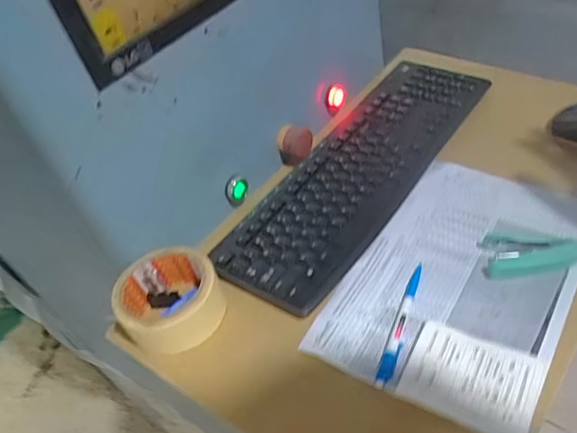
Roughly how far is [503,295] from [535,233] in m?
0.083

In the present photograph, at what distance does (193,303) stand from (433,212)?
278 millimetres

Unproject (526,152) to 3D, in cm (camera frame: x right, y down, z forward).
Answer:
(29.4, -7.9, 62.8)

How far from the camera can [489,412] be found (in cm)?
40.3

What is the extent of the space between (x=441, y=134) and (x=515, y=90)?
4.97 inches

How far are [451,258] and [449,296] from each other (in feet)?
0.172

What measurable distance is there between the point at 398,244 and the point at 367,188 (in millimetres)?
82

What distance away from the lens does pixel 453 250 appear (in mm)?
536

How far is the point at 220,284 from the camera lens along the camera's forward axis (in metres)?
0.557

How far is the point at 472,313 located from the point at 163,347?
11.64 inches

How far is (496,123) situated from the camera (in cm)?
64.4

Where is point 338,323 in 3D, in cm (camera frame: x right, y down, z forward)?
(4.8, 10.2, 49.2)

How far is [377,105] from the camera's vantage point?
714mm

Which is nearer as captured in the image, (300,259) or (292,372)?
(292,372)

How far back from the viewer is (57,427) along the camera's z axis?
1795 mm

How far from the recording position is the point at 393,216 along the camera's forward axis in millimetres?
574

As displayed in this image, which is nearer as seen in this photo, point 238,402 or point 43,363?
point 238,402

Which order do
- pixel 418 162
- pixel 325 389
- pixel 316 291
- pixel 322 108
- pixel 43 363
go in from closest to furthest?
pixel 325 389 → pixel 316 291 → pixel 418 162 → pixel 322 108 → pixel 43 363

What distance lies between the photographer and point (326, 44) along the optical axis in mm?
759

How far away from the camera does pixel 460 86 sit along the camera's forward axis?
0.705 m

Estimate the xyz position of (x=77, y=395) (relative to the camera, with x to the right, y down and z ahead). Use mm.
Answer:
(-721, 617, 1844)

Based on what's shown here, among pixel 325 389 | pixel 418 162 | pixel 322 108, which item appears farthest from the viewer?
pixel 322 108

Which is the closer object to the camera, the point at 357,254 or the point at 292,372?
the point at 292,372
